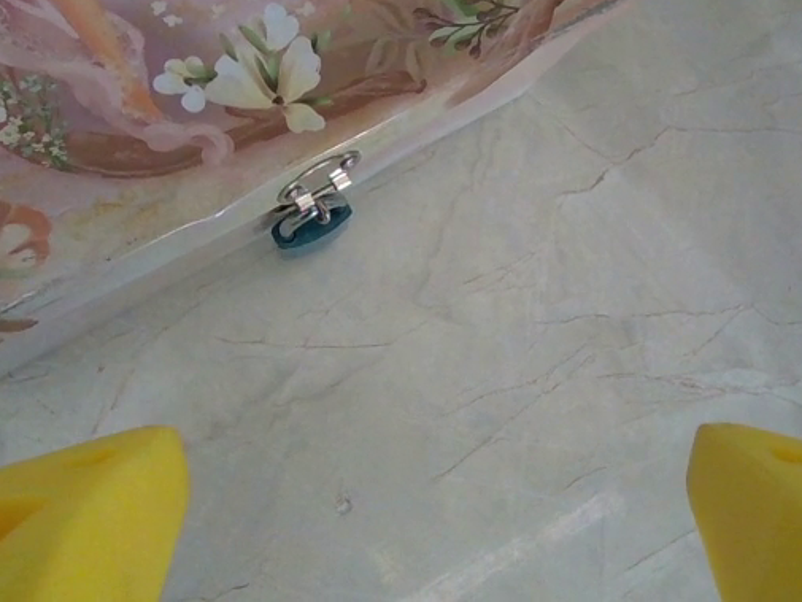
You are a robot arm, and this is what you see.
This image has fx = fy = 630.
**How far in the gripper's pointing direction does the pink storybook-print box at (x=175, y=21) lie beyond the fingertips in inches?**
Approximately 3.0in.

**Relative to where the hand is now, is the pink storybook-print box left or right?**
The answer is left.

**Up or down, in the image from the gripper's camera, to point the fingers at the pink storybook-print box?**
Direction: up.

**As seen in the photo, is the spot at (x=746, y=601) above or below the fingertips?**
The spot at (x=746, y=601) appears below the fingertips in the photo.

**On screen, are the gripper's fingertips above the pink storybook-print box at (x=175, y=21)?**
No.

